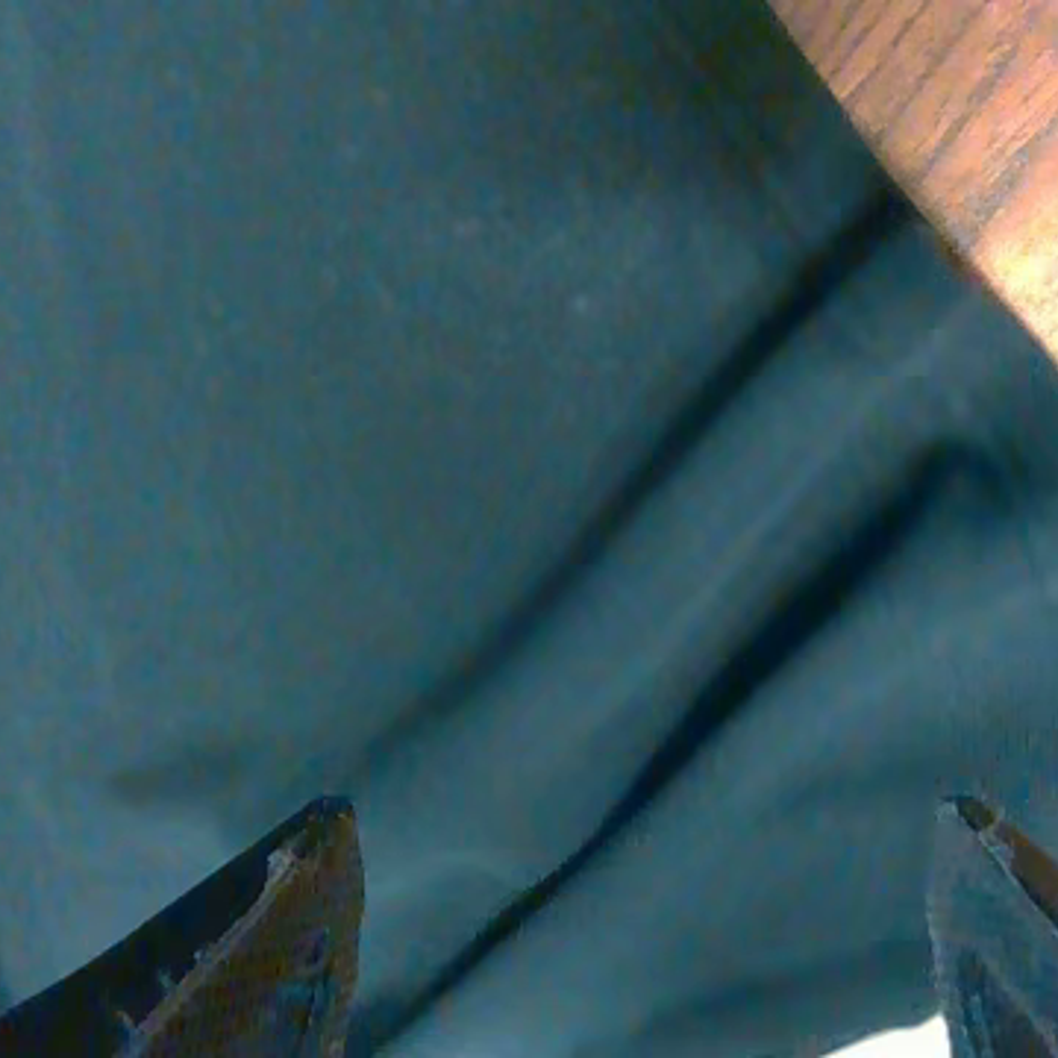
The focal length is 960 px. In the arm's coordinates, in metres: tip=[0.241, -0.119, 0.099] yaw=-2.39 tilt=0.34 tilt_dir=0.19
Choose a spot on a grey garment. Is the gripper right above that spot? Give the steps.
Grey garment: pixel (389, 421)
Going straight down, the gripper lands at: (801, 567)
Offset right in the image ≈ -0.095 m
Offset up in the image ≈ 0.026 m
Image right, in the arm's axes = (cos(yaw), sin(yaw)) = (cos(-2.39), sin(-2.39)) = (-0.731, -0.683)
Image up, in the arm's axes = (-sin(yaw), cos(yaw)) = (0.683, -0.731)
Move = offset right × image right + offset up × image up = -0.095 × (-0.731, -0.683) + 0.026 × (0.683, -0.731) = (0.087, 0.046) m
Goal = tip + move = (0.241, -0.119) + (0.087, 0.046) = (0.328, -0.073) m
Length of the move = √(0.087² + 0.046²) = 0.098 m
Lined up (within 0.02 m)? 0.098 ≥ 0.02, so no
